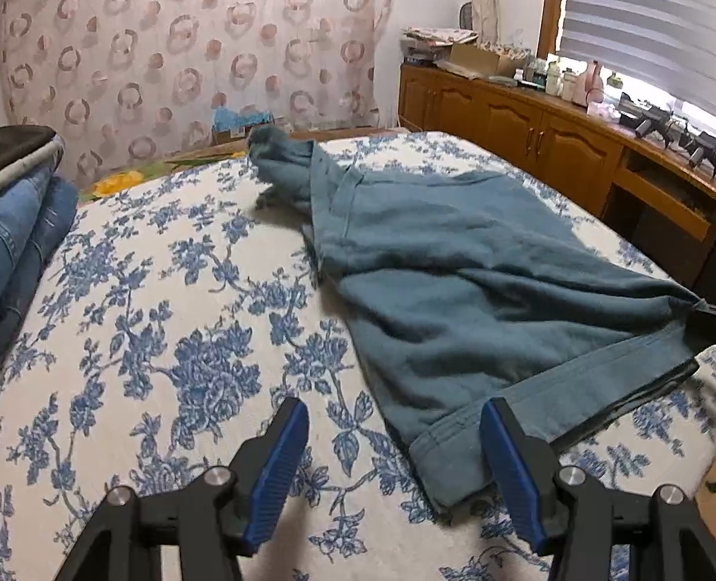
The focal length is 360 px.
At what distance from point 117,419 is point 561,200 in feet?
1.352

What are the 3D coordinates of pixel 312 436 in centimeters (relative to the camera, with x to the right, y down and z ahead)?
(-2.0, 6.0, 14.0)

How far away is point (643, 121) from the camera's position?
35.90 inches

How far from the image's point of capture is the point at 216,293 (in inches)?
8.19

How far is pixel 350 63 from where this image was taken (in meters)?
1.807

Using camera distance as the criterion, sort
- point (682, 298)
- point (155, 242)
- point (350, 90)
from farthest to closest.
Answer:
point (350, 90) > point (155, 242) > point (682, 298)

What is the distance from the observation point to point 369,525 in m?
0.111

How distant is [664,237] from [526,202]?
4.238 feet

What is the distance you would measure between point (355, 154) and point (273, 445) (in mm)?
355

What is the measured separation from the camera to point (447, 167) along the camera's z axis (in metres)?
0.367

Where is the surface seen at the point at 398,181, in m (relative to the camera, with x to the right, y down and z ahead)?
(0.035, -0.101, 0.320)

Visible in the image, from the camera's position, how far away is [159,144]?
168.0cm

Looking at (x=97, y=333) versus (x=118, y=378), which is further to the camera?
(x=97, y=333)

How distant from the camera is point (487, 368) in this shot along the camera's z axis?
0.492 feet

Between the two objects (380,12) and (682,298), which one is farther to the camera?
(380,12)

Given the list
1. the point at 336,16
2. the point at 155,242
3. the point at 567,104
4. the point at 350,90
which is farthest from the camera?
the point at 350,90

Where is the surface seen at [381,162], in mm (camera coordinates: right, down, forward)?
(23, -138, 368)

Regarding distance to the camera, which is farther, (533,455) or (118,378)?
(118,378)

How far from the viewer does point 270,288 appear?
0.693 ft

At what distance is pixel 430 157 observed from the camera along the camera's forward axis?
38.7 cm

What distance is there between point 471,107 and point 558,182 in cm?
63.1

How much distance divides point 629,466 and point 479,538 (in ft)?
0.278

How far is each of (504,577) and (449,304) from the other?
131mm
